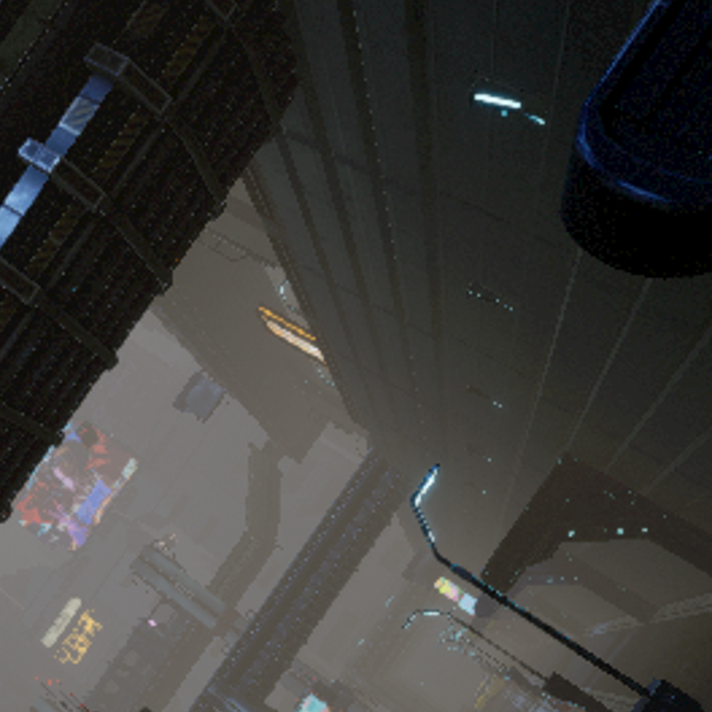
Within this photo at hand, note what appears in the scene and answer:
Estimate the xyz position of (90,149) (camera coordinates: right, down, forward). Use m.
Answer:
(-3.15, -2.40, 10.07)

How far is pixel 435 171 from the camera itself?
43.7 feet

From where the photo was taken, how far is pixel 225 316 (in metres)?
45.2

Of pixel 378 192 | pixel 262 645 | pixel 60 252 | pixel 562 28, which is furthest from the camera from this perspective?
pixel 262 645

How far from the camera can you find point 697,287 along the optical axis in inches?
460

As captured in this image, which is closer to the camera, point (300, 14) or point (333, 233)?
point (300, 14)

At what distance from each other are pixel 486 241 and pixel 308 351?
76.9 feet

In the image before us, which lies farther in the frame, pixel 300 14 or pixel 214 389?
pixel 214 389

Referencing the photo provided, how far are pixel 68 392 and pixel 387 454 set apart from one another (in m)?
26.6

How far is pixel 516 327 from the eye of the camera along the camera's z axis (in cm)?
1684

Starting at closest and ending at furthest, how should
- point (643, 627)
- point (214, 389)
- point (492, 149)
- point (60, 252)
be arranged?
point (60, 252), point (492, 149), point (643, 627), point (214, 389)

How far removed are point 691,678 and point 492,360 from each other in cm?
877

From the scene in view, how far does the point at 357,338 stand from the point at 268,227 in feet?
13.2

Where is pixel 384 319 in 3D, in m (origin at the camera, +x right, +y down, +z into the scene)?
(0.48, -0.73, 20.34)

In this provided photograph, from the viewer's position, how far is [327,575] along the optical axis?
123 ft

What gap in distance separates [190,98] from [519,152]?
162 inches

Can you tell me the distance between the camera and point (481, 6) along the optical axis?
31.9 ft

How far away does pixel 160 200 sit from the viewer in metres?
10.8

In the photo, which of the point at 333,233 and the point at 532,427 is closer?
the point at 333,233

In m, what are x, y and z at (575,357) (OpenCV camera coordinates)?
(3.56, 0.13, 15.84)

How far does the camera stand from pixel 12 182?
9971 millimetres

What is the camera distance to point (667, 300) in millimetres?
12377

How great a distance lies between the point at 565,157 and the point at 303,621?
29.6m
